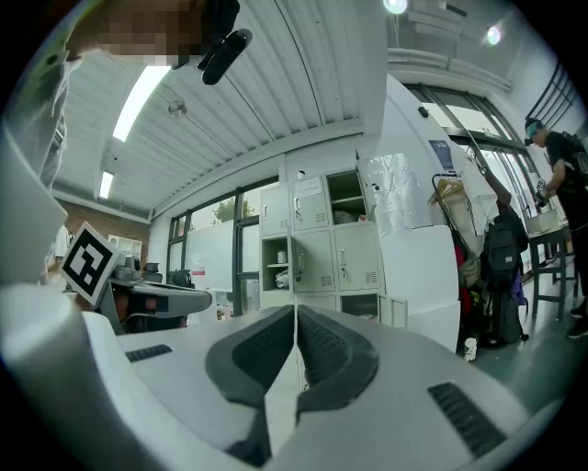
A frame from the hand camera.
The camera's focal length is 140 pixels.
Where in the image do you see a low door, and how far from the camera (in millimetres)? If something is missing from the image, reply 'none'. (401, 311), 545mm
